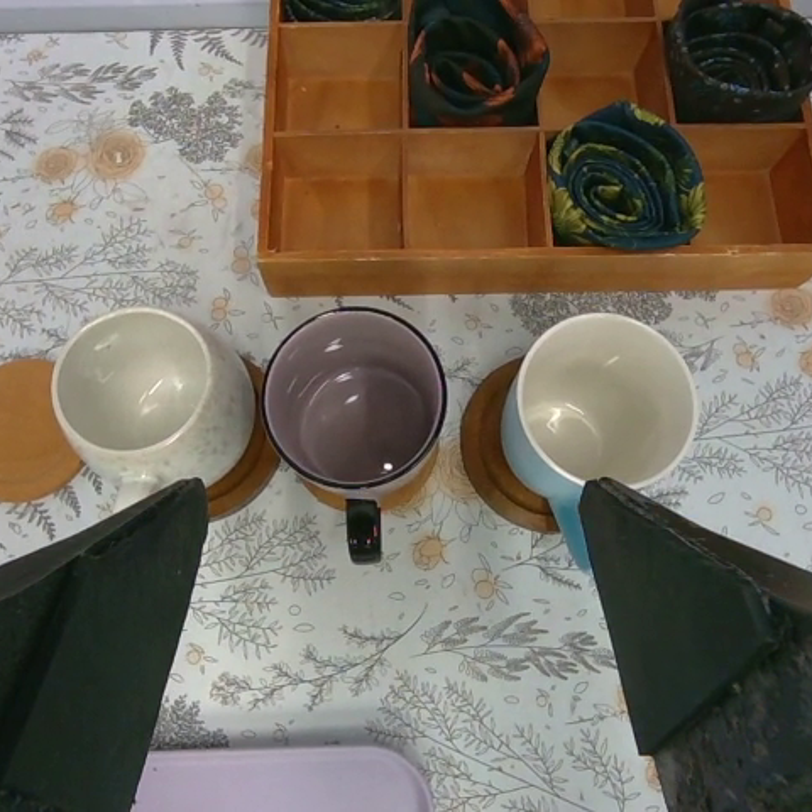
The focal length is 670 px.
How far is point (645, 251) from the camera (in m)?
0.383
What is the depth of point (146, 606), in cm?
11.4
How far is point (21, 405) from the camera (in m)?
0.405
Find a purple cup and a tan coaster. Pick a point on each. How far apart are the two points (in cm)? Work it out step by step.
Purple cup: pixel (354, 384), depth ~ 39.5 cm
Tan coaster: pixel (12, 455), depth ~ 39.7 cm
Offset in the image plane ~ 21.1 cm
Depth offset = 39.7 - 39.5 = 0.2 cm
Straight-line distance = sqrt(offset in the image plane**2 + depth offset**2) = sqrt(21.1**2 + 0.2**2) = 21.1 cm
